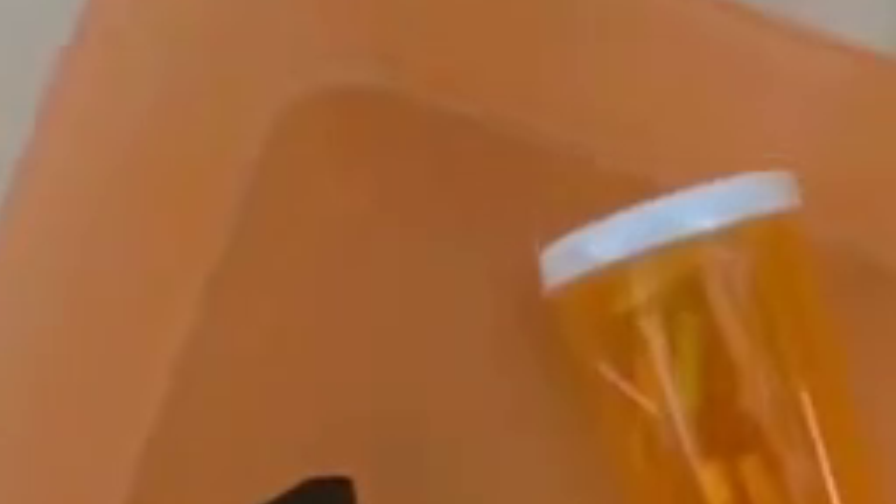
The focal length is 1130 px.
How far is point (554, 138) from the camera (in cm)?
21.4
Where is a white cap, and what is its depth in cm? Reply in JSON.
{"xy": [747, 197], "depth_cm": 17.7}
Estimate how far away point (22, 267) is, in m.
0.204
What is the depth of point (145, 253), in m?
0.206
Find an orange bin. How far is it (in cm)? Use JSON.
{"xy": [379, 82], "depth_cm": 21.2}
